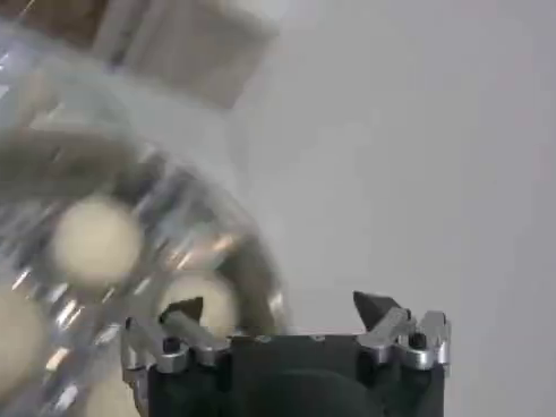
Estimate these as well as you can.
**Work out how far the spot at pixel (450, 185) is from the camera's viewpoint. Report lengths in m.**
0.458

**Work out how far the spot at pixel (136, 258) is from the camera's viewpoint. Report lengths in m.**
0.319

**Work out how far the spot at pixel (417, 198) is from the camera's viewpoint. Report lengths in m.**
0.486

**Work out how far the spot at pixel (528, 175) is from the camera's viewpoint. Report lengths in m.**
0.399

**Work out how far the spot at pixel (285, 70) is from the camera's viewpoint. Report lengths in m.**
0.733

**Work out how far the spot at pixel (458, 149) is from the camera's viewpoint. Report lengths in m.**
0.459

